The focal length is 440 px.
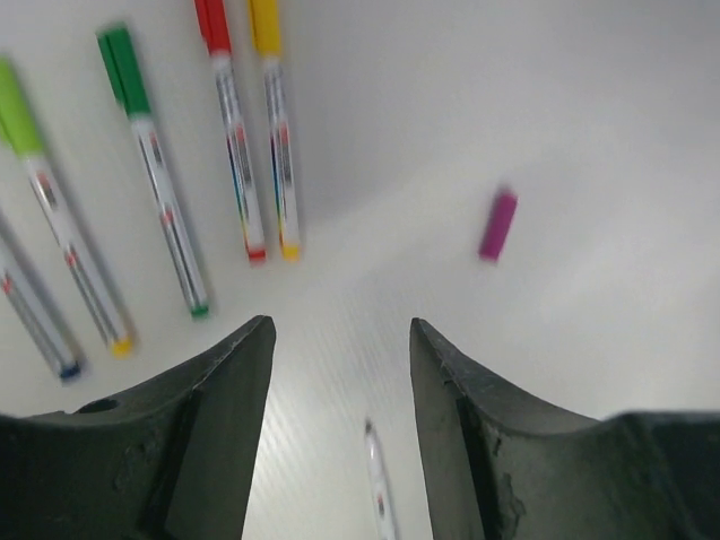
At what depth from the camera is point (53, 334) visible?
0.677ft

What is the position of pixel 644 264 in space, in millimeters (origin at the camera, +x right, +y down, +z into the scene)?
(198, -4, 305)

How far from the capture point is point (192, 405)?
3.08 inches

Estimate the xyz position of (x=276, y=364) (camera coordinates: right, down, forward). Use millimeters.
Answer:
(-46, 52, 243)

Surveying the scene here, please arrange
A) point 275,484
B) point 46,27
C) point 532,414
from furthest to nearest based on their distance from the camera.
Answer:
point 275,484, point 46,27, point 532,414

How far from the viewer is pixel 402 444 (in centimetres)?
27.2

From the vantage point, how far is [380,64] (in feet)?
0.774

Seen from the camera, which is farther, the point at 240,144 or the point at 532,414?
the point at 240,144

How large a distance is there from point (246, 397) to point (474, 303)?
0.619 feet

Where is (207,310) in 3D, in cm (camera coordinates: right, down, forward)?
(-7.8, 2.1, 22.6)

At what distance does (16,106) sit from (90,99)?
0.095ft

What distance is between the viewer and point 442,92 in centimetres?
24.7

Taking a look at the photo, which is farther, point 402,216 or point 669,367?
point 669,367

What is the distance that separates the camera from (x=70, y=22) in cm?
19.6

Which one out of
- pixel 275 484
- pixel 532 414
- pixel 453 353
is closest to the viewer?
pixel 532 414

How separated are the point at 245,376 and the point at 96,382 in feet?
0.506

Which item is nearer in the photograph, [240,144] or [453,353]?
[453,353]

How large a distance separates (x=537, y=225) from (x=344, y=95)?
0.142 m

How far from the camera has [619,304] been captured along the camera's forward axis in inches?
11.95

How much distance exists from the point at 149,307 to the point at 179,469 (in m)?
0.170

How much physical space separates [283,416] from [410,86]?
196 millimetres

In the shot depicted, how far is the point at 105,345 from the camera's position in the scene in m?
0.218

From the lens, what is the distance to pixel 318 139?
233 mm
